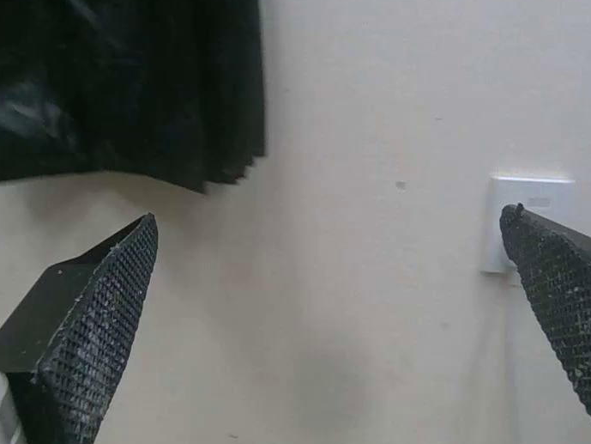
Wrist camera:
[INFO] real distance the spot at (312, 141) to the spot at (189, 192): 154 mm
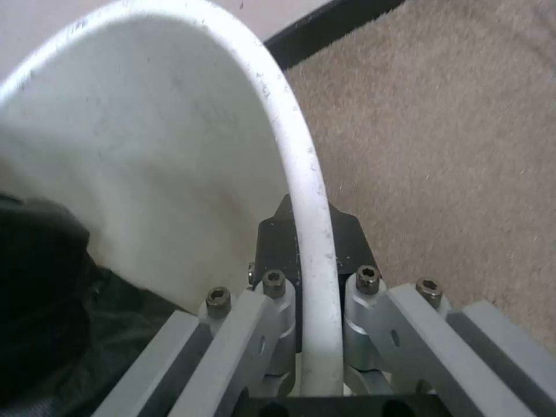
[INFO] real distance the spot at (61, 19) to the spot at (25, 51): 69 mm
